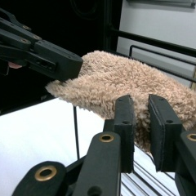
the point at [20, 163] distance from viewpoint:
41.5 centimeters
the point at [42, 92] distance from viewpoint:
177.4 centimeters
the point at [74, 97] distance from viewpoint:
15.1 centimeters
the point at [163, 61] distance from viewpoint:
144.5 centimeters
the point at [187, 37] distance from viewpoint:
120.4 centimeters
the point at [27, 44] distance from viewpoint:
14.9 centimeters
